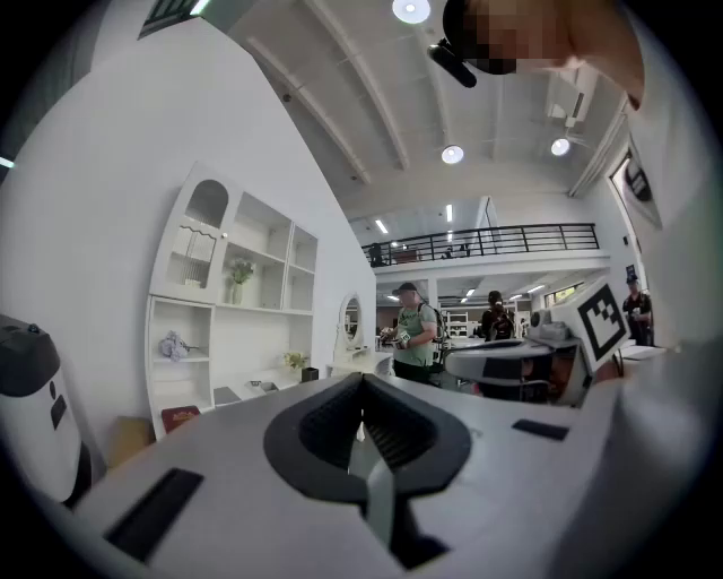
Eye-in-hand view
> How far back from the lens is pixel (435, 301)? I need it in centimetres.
roughly 424.9 cm
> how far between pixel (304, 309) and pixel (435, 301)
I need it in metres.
roughly 3.802 m
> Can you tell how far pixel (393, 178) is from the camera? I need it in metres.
roughly 5.195 m
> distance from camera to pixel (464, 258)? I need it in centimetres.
roughly 404.0 cm
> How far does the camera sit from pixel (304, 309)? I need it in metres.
roughly 1.299 m
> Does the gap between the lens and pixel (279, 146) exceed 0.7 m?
yes
